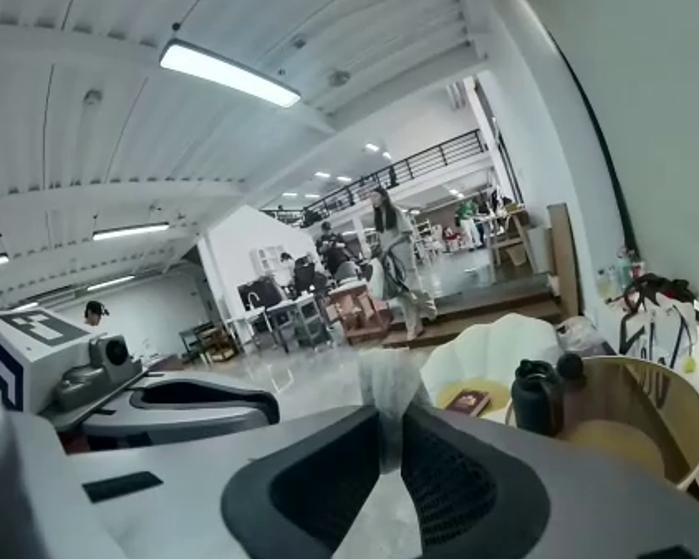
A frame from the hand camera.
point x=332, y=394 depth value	2.2 m
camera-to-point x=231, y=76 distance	1.4 m
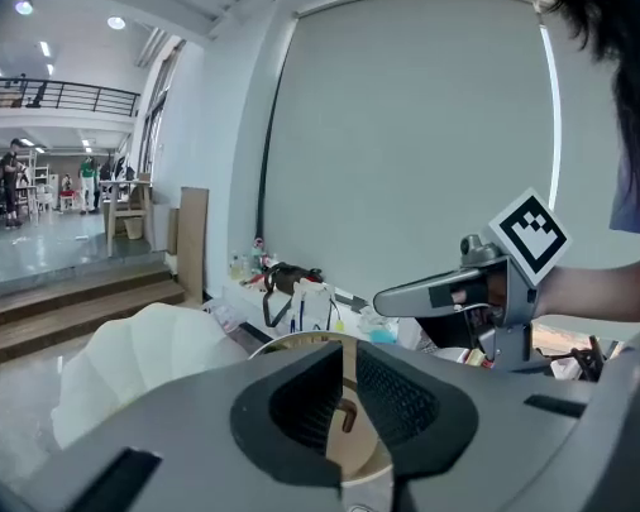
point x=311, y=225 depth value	1.2 m
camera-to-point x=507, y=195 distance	0.6 m
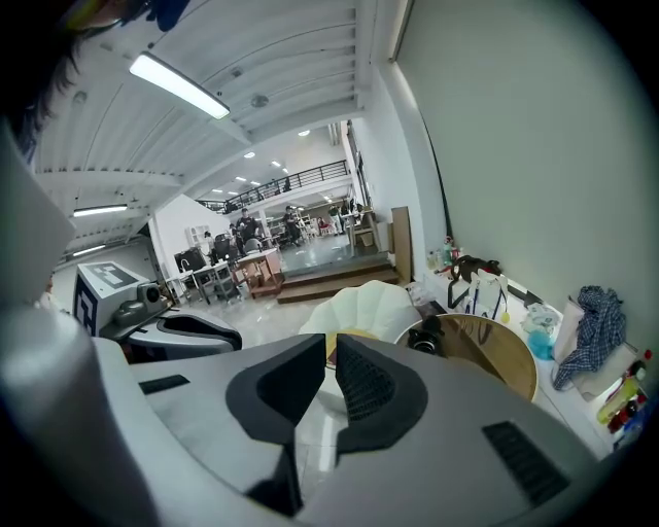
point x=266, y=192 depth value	4.4 m
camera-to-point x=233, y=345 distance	0.1 m
